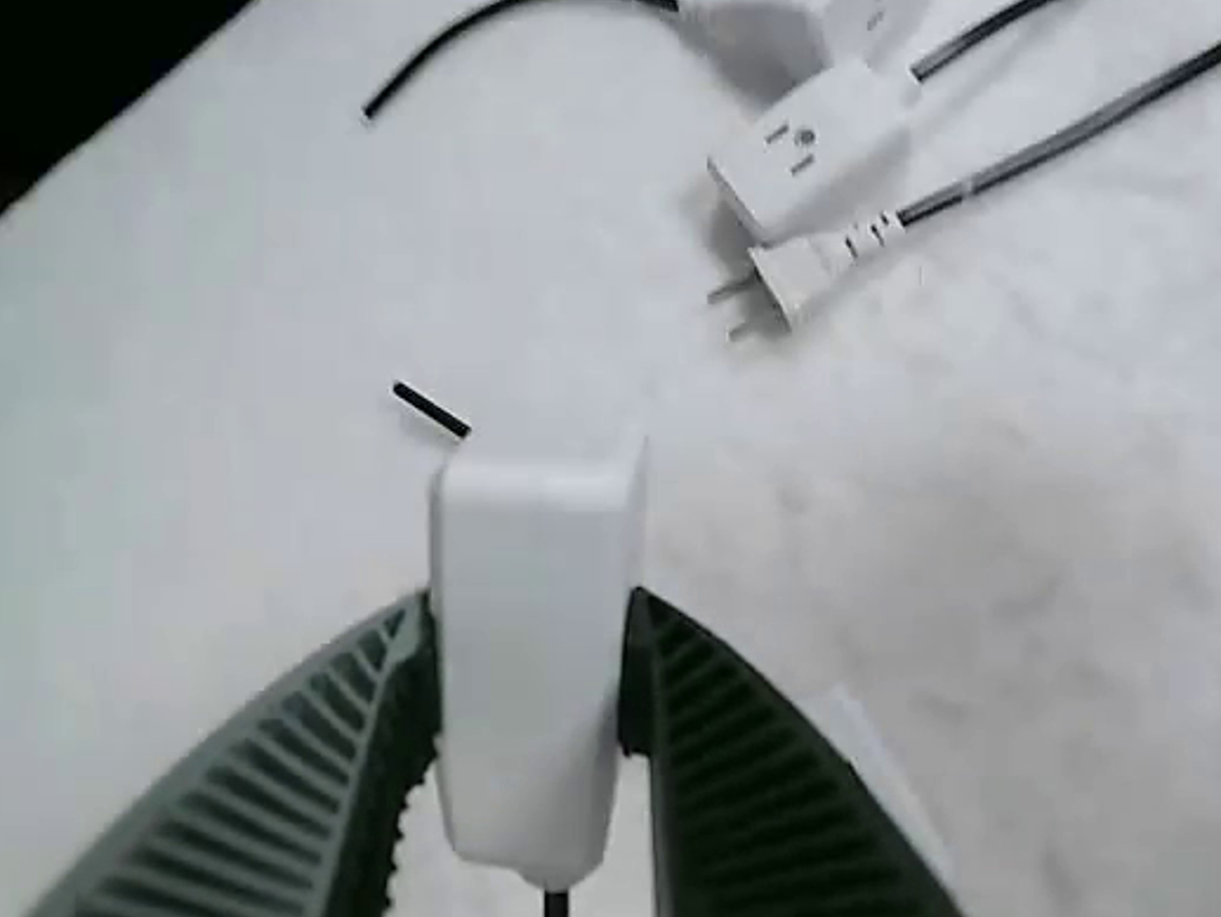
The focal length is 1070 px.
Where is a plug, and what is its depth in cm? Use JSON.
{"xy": [793, 175], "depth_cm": 26.4}
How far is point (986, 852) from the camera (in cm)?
22.4
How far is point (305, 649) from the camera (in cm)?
28.3
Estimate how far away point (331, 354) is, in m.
0.298
